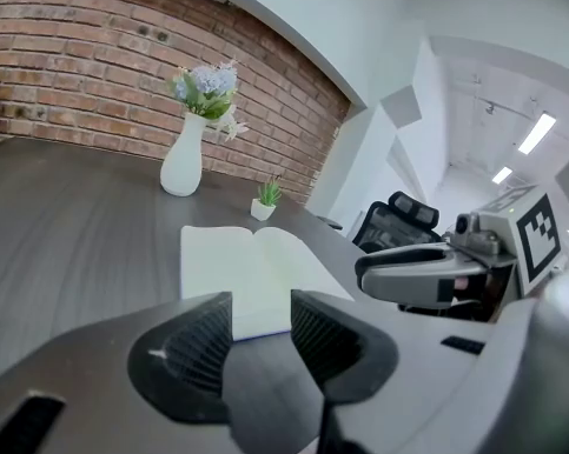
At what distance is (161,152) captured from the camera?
0.56 m

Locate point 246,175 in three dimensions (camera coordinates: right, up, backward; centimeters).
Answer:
(-18.9, 26.0, -86.0)

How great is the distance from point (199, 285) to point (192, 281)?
0.01 m

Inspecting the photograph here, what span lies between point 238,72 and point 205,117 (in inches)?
17.38

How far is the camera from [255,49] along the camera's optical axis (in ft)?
1.73

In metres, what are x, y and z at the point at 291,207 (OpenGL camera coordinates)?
(0.031, 0.082, -0.747)

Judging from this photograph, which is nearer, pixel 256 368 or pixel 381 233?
pixel 256 368

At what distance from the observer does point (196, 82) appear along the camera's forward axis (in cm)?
24.4

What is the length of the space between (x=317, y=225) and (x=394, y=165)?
2.01 m

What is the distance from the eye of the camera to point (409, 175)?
7.696 ft

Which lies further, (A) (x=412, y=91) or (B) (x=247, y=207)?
(A) (x=412, y=91)

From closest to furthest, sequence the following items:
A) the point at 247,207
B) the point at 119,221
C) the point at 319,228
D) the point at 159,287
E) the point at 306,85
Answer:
the point at 159,287 → the point at 119,221 → the point at 247,207 → the point at 319,228 → the point at 306,85

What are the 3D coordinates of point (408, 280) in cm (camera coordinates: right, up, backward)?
(9.8, -4.3, -12.7)

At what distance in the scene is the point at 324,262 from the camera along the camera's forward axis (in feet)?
1.43

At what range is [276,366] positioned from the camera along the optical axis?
17.1 cm

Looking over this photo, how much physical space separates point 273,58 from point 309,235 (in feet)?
2.58

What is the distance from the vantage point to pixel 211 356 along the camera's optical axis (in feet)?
0.26

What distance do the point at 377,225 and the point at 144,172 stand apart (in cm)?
132.4

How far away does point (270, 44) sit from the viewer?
0.54m

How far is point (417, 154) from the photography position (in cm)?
185.0

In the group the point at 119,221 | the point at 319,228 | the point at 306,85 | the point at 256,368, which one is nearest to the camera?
the point at 256,368

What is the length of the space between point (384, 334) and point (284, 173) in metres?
1.01

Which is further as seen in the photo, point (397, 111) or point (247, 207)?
point (397, 111)
